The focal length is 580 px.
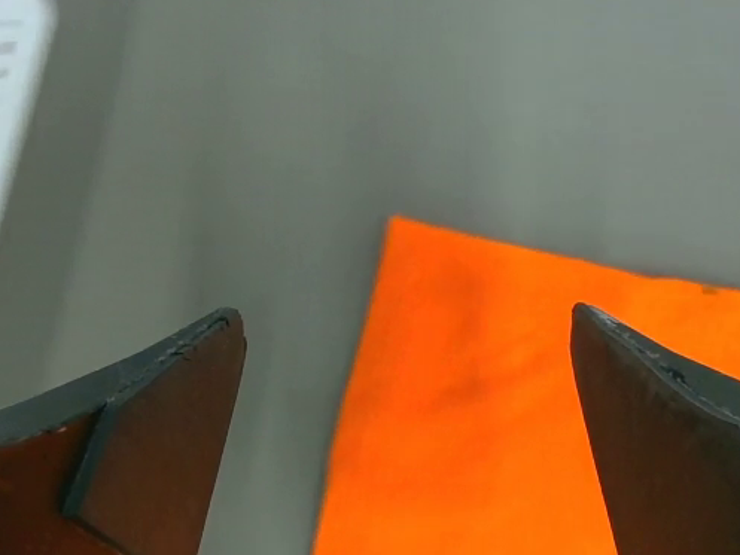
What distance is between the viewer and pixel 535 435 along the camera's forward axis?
189mm

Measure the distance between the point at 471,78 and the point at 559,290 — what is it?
84 millimetres

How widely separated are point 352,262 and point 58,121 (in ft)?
0.40

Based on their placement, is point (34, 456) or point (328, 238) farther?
point (328, 238)

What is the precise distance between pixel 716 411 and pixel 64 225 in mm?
205

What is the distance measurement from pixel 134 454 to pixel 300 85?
0.15m

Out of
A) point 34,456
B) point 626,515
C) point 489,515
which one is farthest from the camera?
point 489,515

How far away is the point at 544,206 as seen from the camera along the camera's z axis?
20.1cm

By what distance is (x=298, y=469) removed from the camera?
0.19m

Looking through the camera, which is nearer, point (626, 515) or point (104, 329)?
point (626, 515)

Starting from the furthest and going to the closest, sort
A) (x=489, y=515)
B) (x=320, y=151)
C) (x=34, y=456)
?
(x=320, y=151), (x=489, y=515), (x=34, y=456)

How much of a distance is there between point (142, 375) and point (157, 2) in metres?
0.18

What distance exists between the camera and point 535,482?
0.19m

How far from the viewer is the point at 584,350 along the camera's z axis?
0.442ft

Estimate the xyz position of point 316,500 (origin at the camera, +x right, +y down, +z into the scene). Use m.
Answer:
(-0.017, 0.071, 0.189)

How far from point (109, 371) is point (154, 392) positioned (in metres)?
0.01

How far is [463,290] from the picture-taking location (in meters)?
0.20

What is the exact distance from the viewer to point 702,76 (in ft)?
0.68

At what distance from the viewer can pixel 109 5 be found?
222mm

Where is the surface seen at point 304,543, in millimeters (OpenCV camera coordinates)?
(-20, 84, 188)

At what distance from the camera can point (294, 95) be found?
0.21m

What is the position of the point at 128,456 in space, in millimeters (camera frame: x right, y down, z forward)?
(-37, 27, 93)
